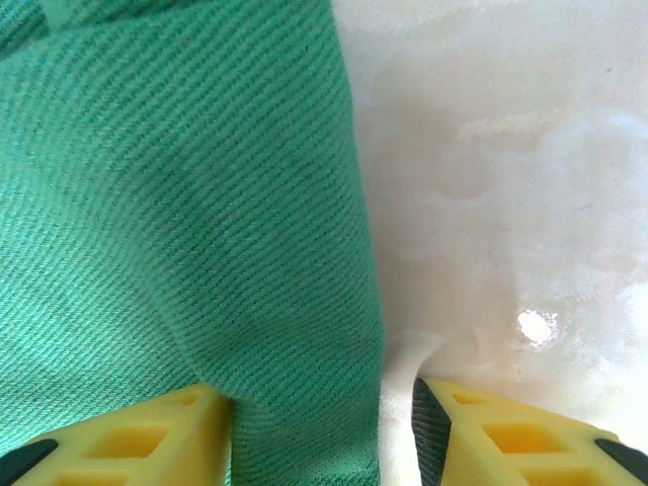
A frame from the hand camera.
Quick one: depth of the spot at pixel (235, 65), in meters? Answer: approximately 0.062 meters
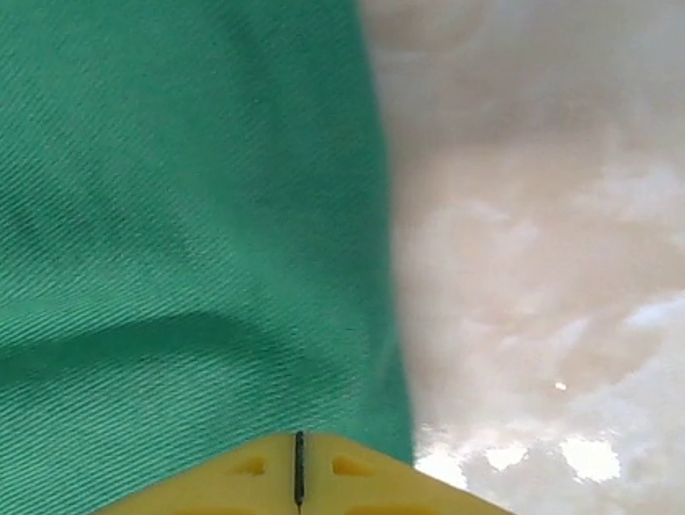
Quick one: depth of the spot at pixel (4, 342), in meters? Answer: approximately 0.160 meters
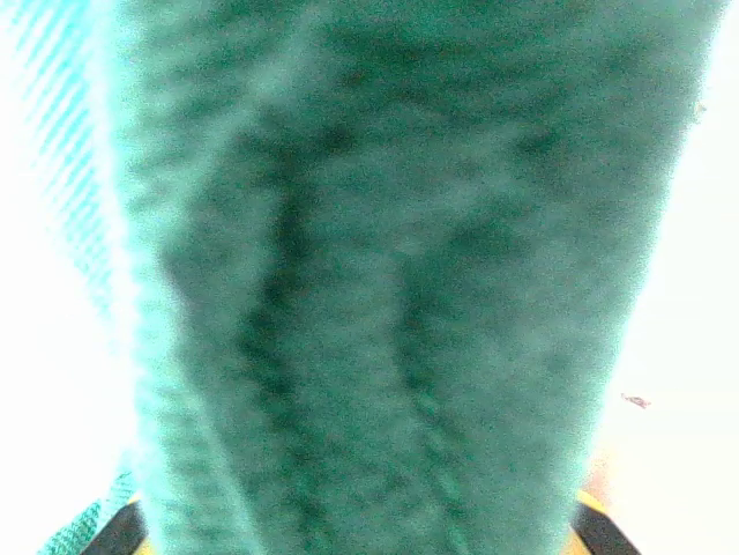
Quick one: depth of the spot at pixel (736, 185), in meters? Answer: approximately 0.072 meters
